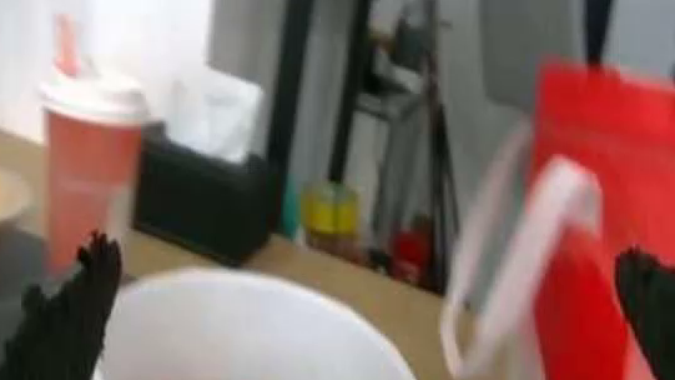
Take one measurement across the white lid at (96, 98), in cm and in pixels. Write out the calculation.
Actual size ≈ 8.1 cm
Edges: (41, 96), (144, 100)
Size in pixels = √((144 - 41)² + (100 - 96)²) = 103 px
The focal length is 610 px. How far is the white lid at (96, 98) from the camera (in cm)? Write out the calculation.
Depth = focal length · actual size / size in pixels = 610 · 8.1 / 103 = 48.0 cm
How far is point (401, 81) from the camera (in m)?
2.43
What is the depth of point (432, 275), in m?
2.96
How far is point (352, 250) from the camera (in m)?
1.19
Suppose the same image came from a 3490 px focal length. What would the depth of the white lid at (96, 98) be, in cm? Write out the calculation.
Depth = focal length · actual size / size in pixels = 3490 · 8.1 / 103 = 274.5 cm
